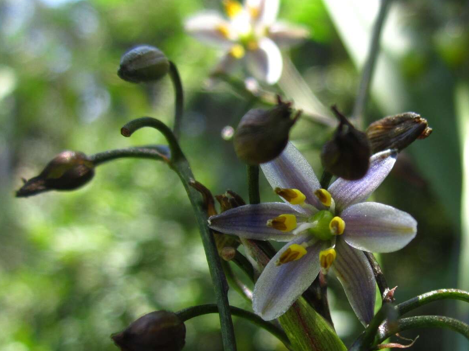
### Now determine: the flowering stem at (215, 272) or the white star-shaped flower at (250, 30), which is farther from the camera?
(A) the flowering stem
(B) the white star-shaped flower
B

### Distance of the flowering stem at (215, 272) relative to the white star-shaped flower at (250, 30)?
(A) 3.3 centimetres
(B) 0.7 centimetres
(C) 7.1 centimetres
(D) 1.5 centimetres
C

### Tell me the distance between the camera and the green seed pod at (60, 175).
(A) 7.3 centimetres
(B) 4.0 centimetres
A

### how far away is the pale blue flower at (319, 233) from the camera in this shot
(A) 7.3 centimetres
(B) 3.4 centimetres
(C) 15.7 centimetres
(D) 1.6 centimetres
A

